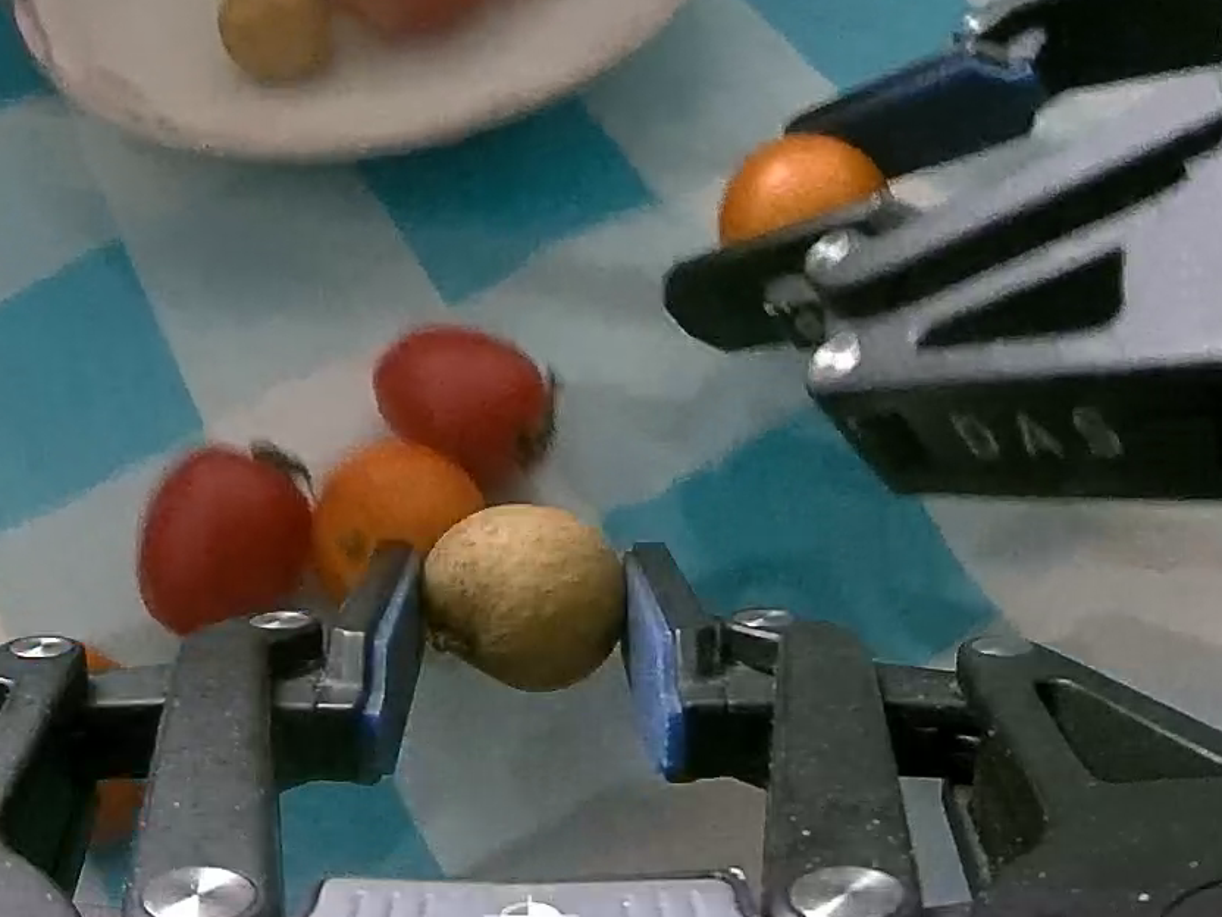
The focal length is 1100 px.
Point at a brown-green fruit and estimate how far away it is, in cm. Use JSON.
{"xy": [526, 598], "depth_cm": 13.8}
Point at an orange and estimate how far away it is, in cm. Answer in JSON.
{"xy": [394, 503], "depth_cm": 17.7}
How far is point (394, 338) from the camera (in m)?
0.205
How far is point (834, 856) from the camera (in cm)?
6.6
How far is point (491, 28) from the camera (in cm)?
26.0
